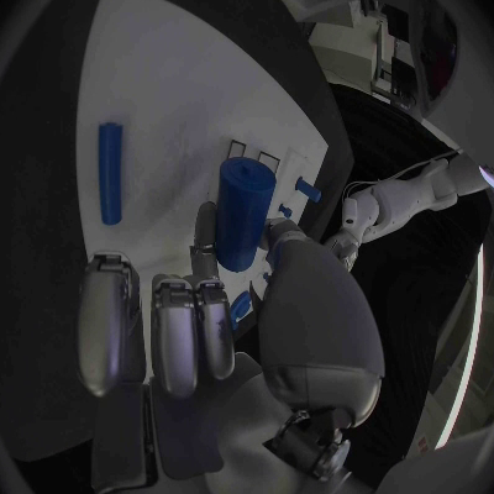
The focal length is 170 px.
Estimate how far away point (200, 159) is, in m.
0.136
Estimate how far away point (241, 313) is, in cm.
34.4
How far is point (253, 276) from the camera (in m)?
0.331
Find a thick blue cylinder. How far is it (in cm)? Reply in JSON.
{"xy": [109, 135], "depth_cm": 6.9}
